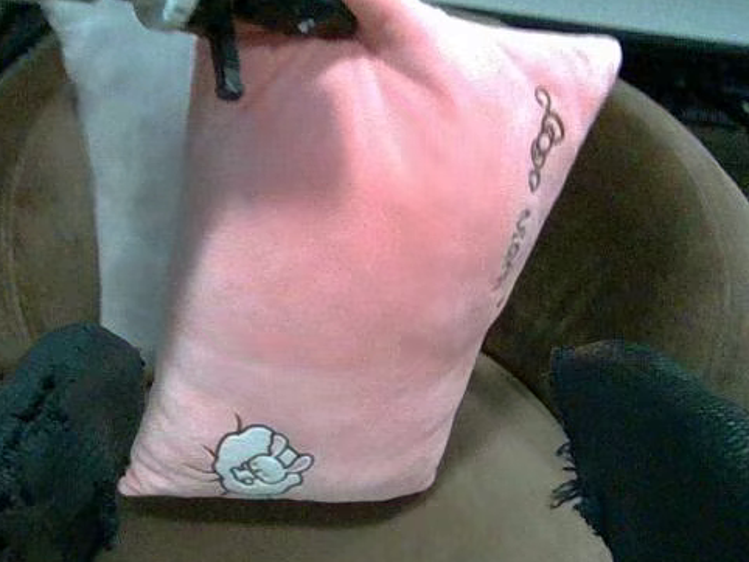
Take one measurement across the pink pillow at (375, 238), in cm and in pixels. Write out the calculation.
True size ≈ 36.9 cm
Endpoints: (329, 502), (418, 0)
Size in pixels = √((418 − 329)² + (502 − 0)²) = 510 px
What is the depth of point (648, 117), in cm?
62.8
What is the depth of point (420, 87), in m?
0.387
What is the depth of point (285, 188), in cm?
40.1
